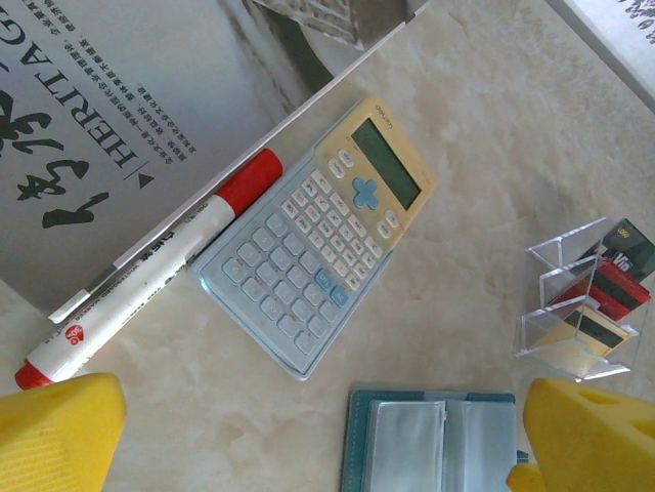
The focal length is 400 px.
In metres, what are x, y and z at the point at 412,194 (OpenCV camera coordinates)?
(0.060, -0.036, 0.263)

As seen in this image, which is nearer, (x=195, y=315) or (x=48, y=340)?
(x=48, y=340)

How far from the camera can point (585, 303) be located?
1.004ft

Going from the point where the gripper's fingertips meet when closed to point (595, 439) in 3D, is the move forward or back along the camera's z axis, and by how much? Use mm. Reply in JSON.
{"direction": "back", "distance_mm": 23}

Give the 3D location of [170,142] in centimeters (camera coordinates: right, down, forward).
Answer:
(-5.8, -4.1, 15.5)

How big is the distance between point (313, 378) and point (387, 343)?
5.7 cm

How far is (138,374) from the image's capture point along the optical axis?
17.5 centimetres

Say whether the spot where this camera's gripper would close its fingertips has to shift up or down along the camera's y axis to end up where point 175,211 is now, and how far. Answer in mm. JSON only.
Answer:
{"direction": "up", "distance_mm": 49}

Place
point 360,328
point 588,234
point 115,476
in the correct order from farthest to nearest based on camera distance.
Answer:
point 588,234 > point 360,328 > point 115,476

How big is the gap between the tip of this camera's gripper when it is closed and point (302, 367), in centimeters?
11.1

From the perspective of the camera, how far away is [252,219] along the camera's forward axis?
196mm

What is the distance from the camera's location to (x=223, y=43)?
17.2 centimetres

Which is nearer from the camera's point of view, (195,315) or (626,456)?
(626,456)

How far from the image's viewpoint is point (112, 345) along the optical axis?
0.559 feet

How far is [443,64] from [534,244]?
17.8 centimetres

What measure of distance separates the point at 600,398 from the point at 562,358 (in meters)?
0.292

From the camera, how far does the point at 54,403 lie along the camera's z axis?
0.246ft

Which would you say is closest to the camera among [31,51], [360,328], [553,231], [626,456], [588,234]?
[626,456]

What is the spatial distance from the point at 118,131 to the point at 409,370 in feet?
0.704

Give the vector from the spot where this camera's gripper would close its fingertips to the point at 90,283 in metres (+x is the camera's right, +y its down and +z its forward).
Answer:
(-0.078, -0.023, 0.041)

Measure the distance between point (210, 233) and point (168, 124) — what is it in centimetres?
5.1

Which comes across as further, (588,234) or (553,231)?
(553,231)

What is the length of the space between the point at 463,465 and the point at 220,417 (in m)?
0.172

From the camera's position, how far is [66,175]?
134mm

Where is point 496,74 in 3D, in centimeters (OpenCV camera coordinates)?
(16.0, -15.9, 36.3)

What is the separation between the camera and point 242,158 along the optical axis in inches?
6.71

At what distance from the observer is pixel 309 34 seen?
7.83 inches
